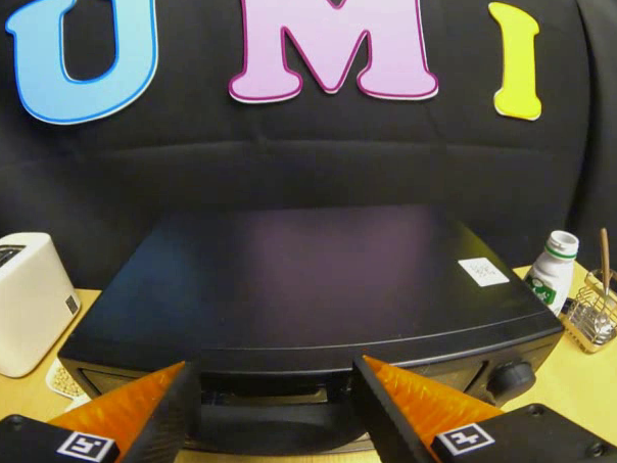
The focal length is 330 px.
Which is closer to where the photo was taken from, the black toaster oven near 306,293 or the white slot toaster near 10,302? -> the black toaster oven
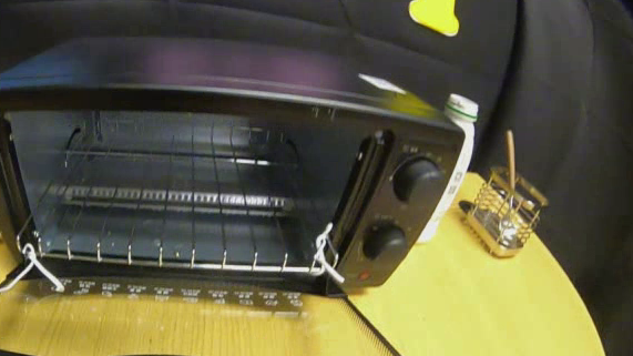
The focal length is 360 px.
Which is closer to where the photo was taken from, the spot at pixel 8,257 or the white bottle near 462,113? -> the spot at pixel 8,257
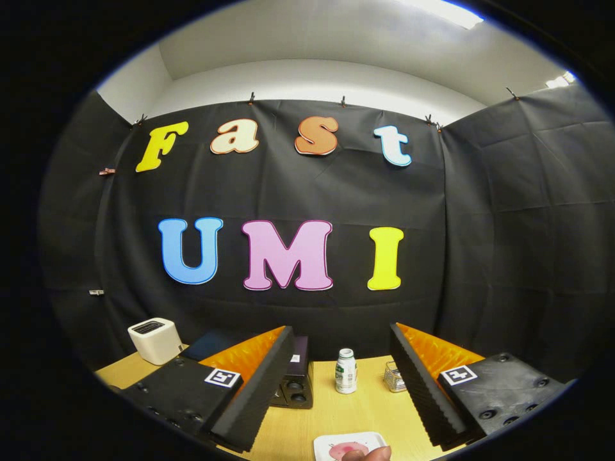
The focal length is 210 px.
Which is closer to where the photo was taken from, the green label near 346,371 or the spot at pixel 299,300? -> the green label near 346,371
